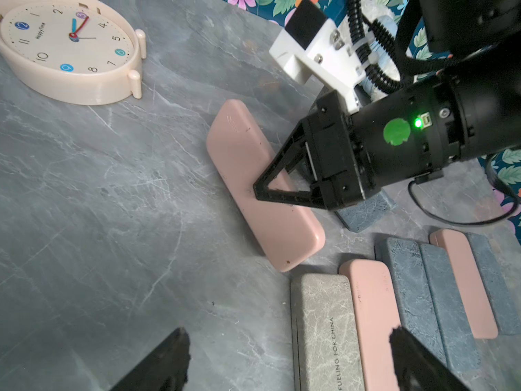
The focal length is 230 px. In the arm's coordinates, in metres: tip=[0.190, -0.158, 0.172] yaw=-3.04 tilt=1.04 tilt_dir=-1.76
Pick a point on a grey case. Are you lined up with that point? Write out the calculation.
Grey case: at (325, 340)
Spot straight below the gripper: (222, 343)
Error right in the picture: about 0.097 m
Error up in the picture: about 0.001 m
Picture right, in the arm's axes = (cos(yaw), sin(yaw)) = (cos(-3.04), sin(-3.04)) = (-0.995, -0.101)
Picture up, in the arm's axes = (-sin(yaw), cos(yaw)) = (0.101, -0.995)
Move = error right * picture right + error up * picture up = 0.097 * (-0.995, -0.101) + 0.001 * (0.101, -0.995) = (-0.096, -0.011) m
Goal = tip + move = (0.190, -0.158) + (-0.096, -0.011) = (0.094, -0.169) m
Distance to move = sqrt((-0.096)^2 + (-0.011)^2) = 0.097 m
Lined up (within 0.02 m)? 0.097 >= 0.02, so no
